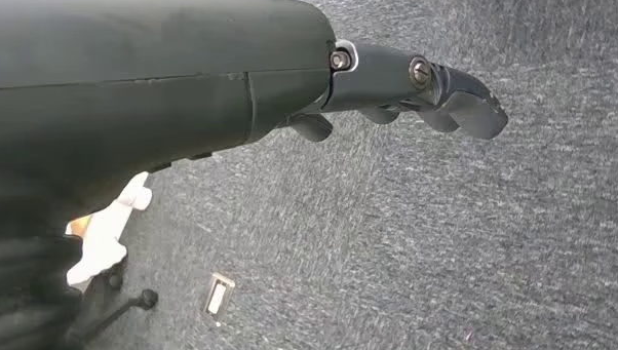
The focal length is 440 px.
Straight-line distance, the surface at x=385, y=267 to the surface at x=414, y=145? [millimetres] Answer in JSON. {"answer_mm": 212}
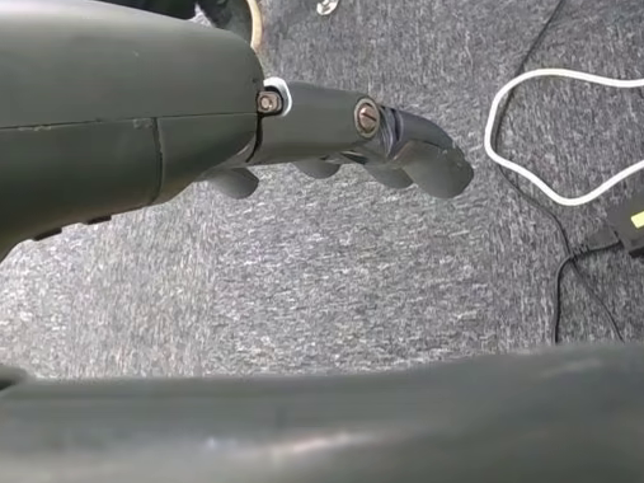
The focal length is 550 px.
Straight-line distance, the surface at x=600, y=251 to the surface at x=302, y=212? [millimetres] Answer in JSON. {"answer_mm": 381}
